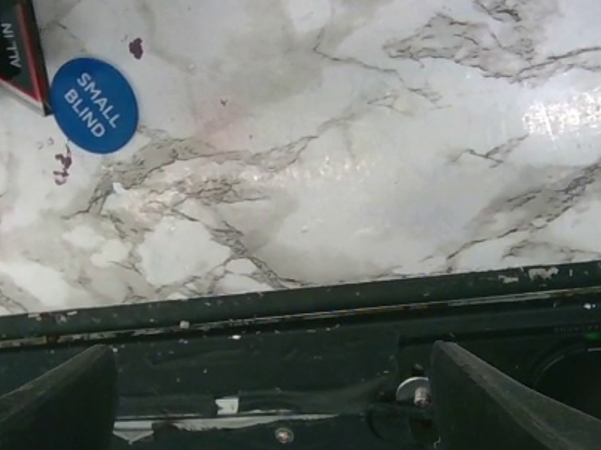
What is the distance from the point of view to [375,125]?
0.925 feet

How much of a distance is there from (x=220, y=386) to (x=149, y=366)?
0.164 ft

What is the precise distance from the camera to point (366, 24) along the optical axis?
26.6cm

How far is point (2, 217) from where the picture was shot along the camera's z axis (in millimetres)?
353

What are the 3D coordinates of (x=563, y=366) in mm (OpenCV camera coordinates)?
(129, 69, 281)

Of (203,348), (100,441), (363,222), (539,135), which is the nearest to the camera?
(100,441)

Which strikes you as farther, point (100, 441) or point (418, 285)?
point (418, 285)

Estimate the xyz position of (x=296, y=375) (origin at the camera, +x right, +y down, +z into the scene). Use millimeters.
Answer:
(-2, 92, 352)

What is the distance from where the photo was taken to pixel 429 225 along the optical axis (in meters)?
0.295

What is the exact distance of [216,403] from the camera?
374mm

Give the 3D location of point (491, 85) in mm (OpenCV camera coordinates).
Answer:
(84, -61, 264)

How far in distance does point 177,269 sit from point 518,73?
0.206 metres

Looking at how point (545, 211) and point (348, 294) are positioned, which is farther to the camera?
point (348, 294)

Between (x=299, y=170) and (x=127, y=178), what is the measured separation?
0.321 feet

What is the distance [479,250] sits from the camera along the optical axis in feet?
0.964

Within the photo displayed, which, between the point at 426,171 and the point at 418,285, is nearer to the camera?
the point at 426,171

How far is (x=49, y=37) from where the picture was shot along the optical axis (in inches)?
11.88

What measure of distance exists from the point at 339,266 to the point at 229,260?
63 mm

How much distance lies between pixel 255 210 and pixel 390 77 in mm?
97

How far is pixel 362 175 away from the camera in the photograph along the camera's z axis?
293 millimetres

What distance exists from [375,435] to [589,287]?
150 mm

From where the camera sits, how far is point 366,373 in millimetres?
339

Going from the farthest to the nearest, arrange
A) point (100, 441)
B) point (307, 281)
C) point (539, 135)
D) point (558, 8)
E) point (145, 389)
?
point (145, 389), point (307, 281), point (539, 135), point (558, 8), point (100, 441)
